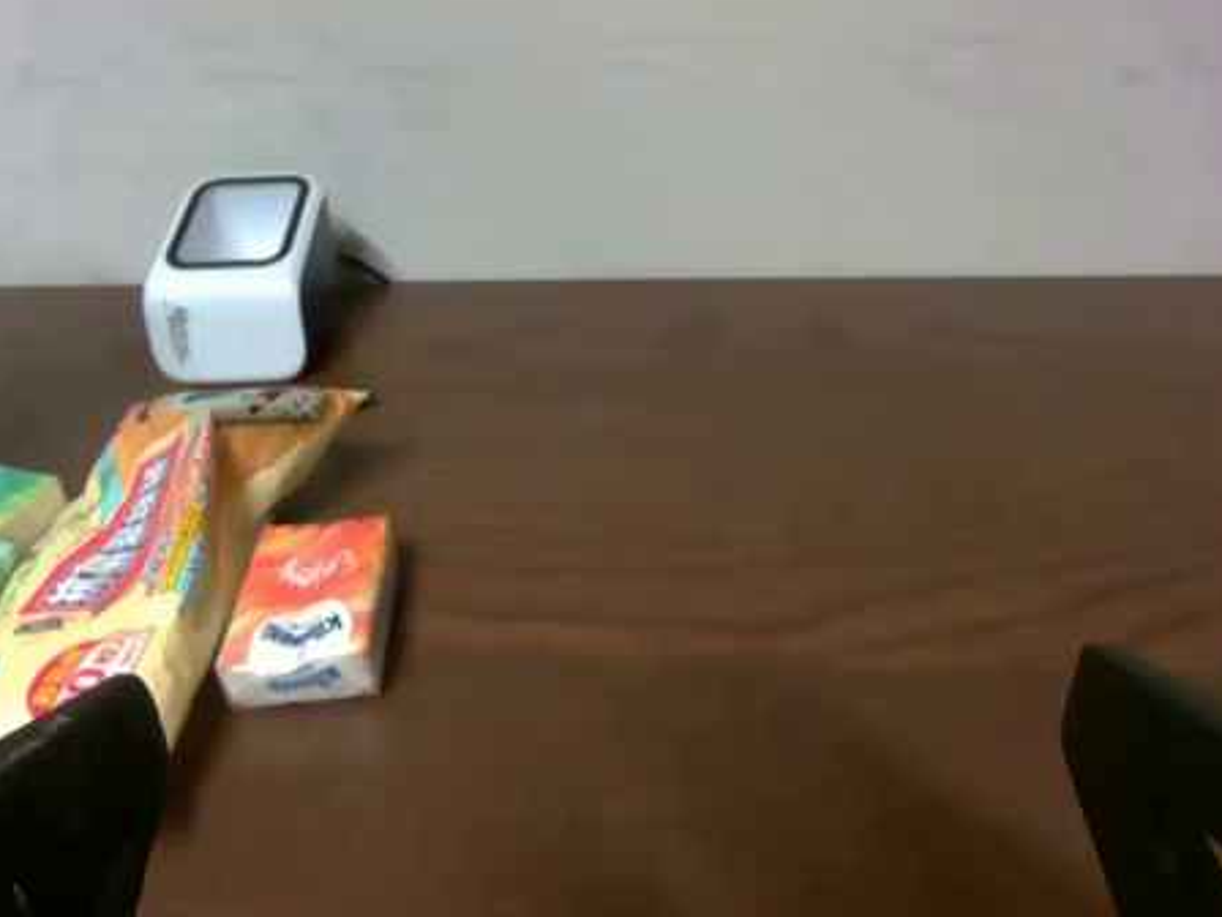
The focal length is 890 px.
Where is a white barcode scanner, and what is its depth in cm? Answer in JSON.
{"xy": [241, 277], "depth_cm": 48.1}
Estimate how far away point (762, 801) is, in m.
0.266
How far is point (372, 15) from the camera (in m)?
0.536
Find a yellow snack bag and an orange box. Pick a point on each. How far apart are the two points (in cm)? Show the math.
Yellow snack bag: at (115, 604), depth ~ 29.6 cm
Orange box: at (304, 648), depth ~ 29.3 cm
Offset across the image ~ 6.6 cm
Depth offset = 29.6 - 29.3 = 0.3 cm
Distance = sqrt(offset across the image**2 + depth offset**2) = sqrt(6.6**2 + 0.3**2) = 6.6 cm
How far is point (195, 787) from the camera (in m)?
0.278
